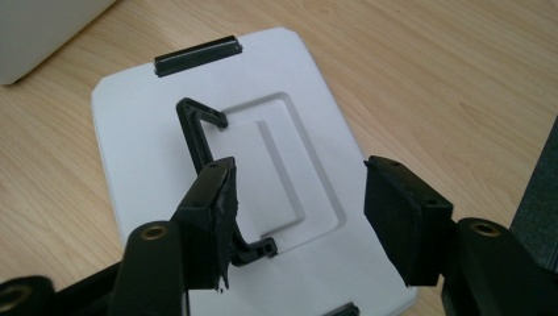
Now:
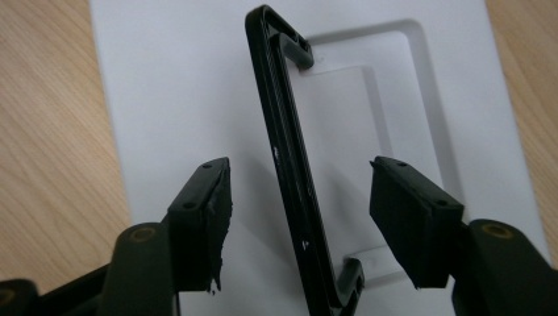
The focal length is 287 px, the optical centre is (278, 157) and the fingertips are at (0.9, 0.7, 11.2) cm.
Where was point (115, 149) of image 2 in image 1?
[109, 196]
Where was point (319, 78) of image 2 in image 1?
[231, 131]
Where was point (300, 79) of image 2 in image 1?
[220, 134]
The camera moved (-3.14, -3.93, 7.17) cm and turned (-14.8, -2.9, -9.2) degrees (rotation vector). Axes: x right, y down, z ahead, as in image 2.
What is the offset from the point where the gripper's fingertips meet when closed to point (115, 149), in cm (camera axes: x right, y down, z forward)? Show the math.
Match in image 1: (109, 196)
Lens distortion: small
Corrected for the turn = (109, 196) rotated by (14.8, 2.9, 9.2) degrees = (128, 96)
Disparity in y = 96 - 149 = -53 px
Pixels from centre = 96 - 157 = -61 px
Depth = (focal length · move down - pixels from centre · move ahead) / disparity = (287 · (-3.93) - (-61) · 7.17) / (-53) = (-1127.91 - (-437.37)) / (-53) = -690.54 / (-53) = 13.0 cm
Right of the camera = (x - centre x) · depth / focal length = (115 - 278) · 13.0 / 287 = -7.4 cm
Down from the camera = (y - centre y) · depth / focal length = (149 - 157) · 13.0 / 287 = -0.4 cm
Offset = (right, down, depth) - fingertips = (-7.4, -0.4, 13.0) - (0.9, 0.7, 11.2) = (-8.3, -1.1, 1.8) cm
Between the fingers? no
